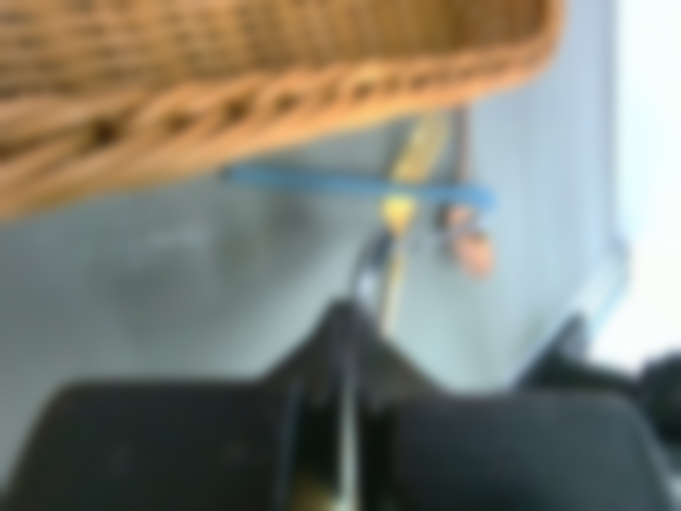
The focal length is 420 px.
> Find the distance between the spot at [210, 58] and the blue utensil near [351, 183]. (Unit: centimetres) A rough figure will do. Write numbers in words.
Eight centimetres
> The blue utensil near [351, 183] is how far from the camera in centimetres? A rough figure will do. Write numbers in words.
Nineteen centimetres
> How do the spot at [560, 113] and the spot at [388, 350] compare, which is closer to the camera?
The spot at [388, 350]
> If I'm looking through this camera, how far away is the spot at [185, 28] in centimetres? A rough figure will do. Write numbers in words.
Thirteen centimetres
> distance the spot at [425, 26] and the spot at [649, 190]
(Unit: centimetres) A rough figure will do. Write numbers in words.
Forty-nine centimetres
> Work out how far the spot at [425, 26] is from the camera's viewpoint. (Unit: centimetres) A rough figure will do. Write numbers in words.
Twenty-one centimetres
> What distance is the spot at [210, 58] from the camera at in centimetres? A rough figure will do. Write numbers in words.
Thirteen centimetres
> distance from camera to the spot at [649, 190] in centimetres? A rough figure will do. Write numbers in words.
Fifty-four centimetres
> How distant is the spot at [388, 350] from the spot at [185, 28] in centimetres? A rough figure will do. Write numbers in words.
Eleven centimetres
